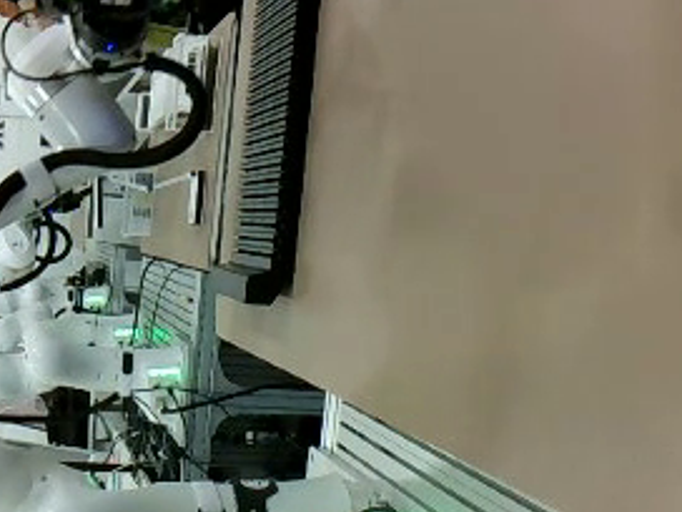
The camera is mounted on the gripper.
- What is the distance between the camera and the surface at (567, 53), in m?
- 0.490 meters
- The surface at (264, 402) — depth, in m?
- 2.158 meters
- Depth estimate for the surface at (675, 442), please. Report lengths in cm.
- 37.9 centimeters
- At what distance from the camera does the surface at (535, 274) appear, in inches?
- 19.9 inches
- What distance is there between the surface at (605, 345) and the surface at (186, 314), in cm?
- 189.4 centimeters
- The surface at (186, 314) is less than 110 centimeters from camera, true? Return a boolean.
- false
